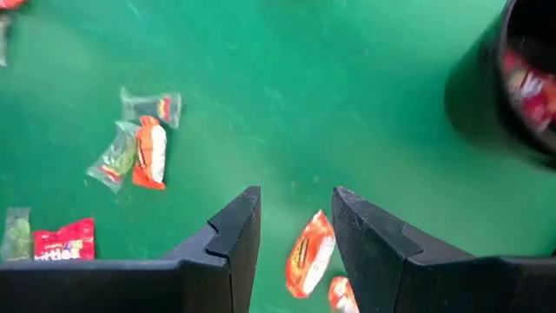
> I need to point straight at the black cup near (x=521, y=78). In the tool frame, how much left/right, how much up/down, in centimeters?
Right 19.9 cm; up 3.3 cm.
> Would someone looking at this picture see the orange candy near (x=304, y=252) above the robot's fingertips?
No.
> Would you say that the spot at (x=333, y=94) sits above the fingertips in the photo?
Yes.
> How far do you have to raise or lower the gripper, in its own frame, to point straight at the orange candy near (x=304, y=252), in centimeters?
Down 12.8 cm.
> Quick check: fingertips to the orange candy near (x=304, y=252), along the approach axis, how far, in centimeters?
12.6 cm.
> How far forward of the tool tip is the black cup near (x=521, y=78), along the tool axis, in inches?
6.0 in.
